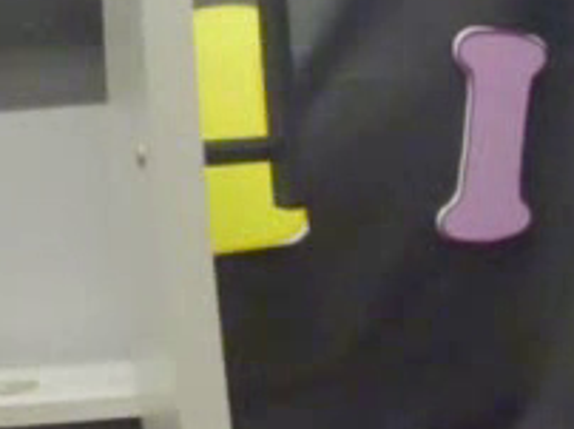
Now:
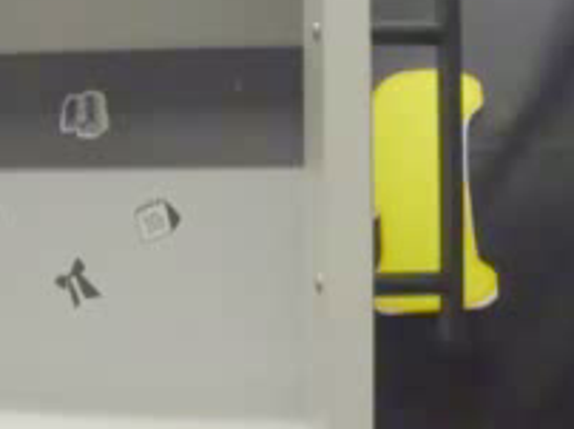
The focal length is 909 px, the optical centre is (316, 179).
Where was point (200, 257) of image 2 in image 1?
[1, 203]
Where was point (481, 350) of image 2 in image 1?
[295, 287]
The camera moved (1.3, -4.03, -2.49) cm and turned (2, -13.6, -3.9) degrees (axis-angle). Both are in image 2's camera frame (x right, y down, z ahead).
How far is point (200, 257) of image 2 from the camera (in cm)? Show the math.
Same point in image 1: (1, 203)
Lens distortion: too large to triangulate
Depth ≈ 83.2 cm
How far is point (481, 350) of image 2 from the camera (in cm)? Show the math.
Same point in image 1: (295, 287)
Lens distortion: too large to triangulate
Depth ≈ 106.0 cm
